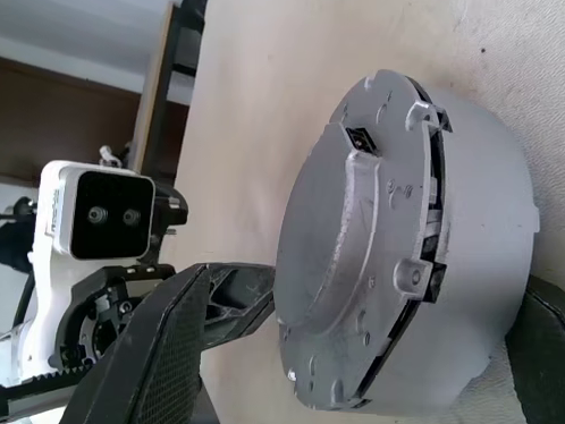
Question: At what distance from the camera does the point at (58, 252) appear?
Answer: The depth is 18.9 centimetres.

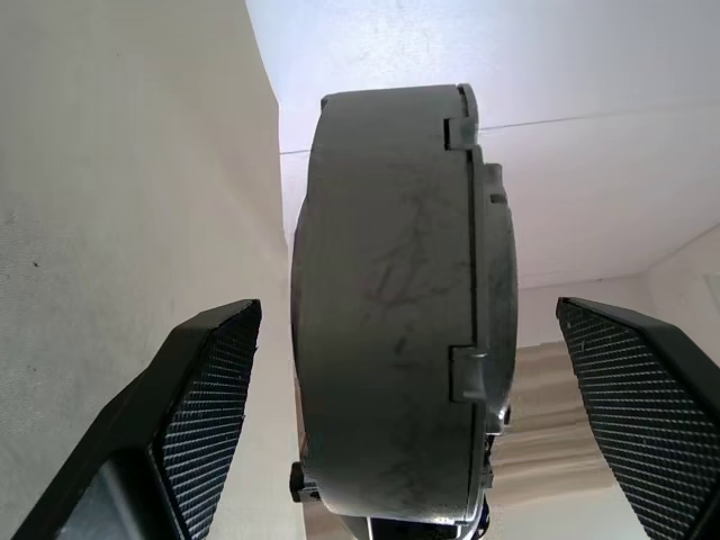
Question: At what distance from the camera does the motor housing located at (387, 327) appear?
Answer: The depth is 7.7 centimetres.

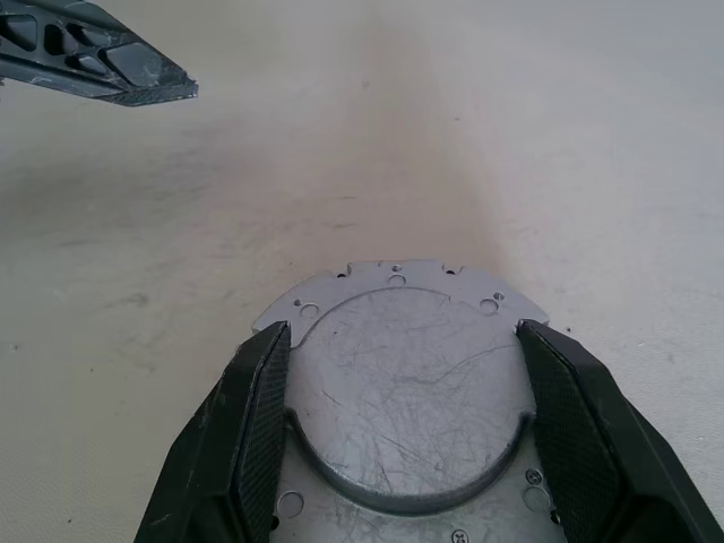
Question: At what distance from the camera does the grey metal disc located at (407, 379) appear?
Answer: The depth is 9.7 centimetres.

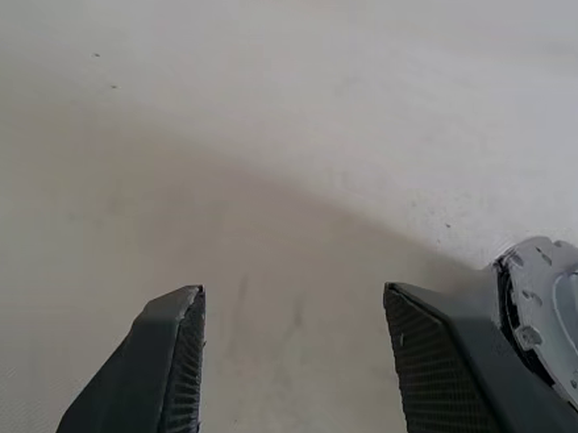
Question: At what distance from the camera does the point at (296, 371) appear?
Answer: The depth is 17.9 centimetres.

